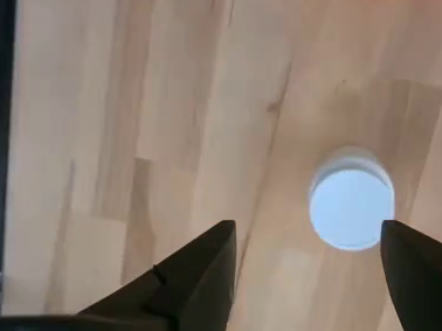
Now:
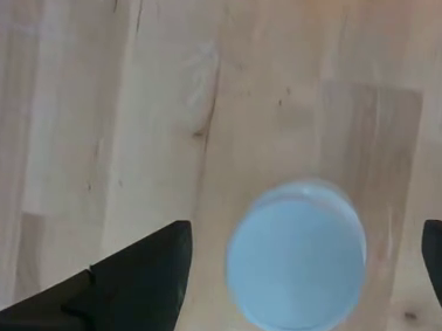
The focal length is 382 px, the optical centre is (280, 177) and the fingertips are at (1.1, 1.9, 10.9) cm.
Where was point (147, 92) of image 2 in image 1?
[235, 74]
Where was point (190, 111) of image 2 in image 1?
[267, 91]
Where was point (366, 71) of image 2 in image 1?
[405, 71]
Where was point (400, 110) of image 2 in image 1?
[426, 101]
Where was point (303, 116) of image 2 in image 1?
[353, 101]
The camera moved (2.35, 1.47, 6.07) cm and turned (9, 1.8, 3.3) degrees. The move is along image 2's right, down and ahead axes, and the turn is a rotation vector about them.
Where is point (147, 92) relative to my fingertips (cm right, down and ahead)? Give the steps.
Same point in image 1: (235, 74)
Lens distortion: small
Without the rotation = (235, 74) rotated by (-9, -1.8, -3.3) degrees = (220, 139)
Shift in x = 220 - 147 = 73 px
Pixels from centre = 220 - 280 = -60 px
Depth = (focal length * move right - pixels from centre * move ahead) / shift = (382 * 2.35 - (-60) * 6.07) / 73 = (897.7 - (-364.2)) / 73 = 1261.9 / 73 = 17.3 cm
Right of the camera = (x - centre x) * depth / focal length = (147 - 280) * 17.3 / 382 = -6.0 cm
Down from the camera = (y - centre y) * depth / focal length = (92 - 177) * 17.3 / 382 = -3.8 cm
From the fingertips = (right, down, depth) - fingertips = (-6.0, -3.8, 17.3) - (1.1, 1.9, 10.9) = (-7.1, -5.7, 6.4) cm
Between the fingers? no
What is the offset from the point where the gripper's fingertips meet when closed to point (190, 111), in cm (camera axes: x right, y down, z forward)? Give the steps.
Same point in image 1: (267, 91)
Lens distortion: small
Without the rotation = (267, 91) rotated by (-9, -1.8, -3.3) degrees = (252, 153)
Shift in x = 252 - 190 = 62 px
Pixels from centre = 252 - 280 = -28 px
Depth = (focal length * move right - pixels from centre * move ahead) / shift = (382 * 2.35 - (-28) * 6.07) / 62 = (897.7 - (-169.96)) / 62 = 1067.66 / 62 = 17.2 cm
Right of the camera = (x - centre x) * depth / focal length = (190 - 280) * 17.2 / 382 = -4.1 cm
Down from the camera = (y - centre y) * depth / focal length = (111 - 177) * 17.2 / 382 = -3.0 cm
From the fingertips = (right, down, depth) - fingertips = (-4.1, -3.0, 17.2) - (1.1, 1.9, 10.9) = (-5.2, -4.9, 6.3) cm
Between the fingers? no
